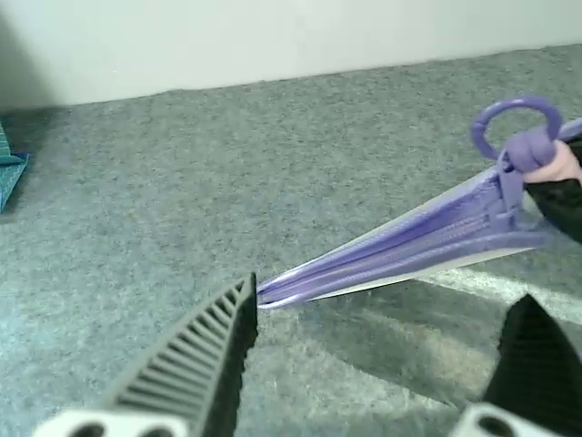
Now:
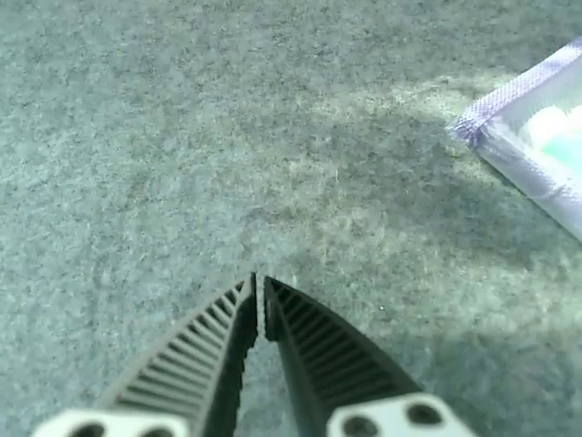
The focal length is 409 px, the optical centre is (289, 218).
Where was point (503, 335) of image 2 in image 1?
[386, 412]
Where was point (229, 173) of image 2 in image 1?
hidden
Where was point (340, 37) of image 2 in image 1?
[298, 225]
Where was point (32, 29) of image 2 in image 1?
[97, 209]
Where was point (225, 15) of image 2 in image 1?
[227, 206]
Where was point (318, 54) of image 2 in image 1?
[285, 236]
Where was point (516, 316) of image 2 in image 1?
[392, 402]
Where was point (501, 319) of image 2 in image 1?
[385, 403]
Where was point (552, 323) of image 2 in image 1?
[410, 405]
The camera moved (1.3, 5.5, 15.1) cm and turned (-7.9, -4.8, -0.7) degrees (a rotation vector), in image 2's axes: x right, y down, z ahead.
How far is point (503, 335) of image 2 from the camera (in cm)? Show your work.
Match in image 1: (386, 412)
Lens distortion: small
With the camera's turn undone = (386, 412) rotated by (7.9, 4.8, 0.7) degrees = (415, 352)
Parallax in x = 415 - 503 = -88 px
Pixels from centre = 415 - 289 = 126 px
Depth = (focal length × move right - pixels from centre × move ahead) / parallax = (409 × 1.3 - 126 × 15.1) / (-88) = (531.7 - 1902.6) / (-88) = -1370.9 / (-88) = 15.6 cm
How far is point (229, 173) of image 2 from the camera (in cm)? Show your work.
Match in image 1: hidden, so can't triangulate
Estimated depth ≈ 20.2 cm
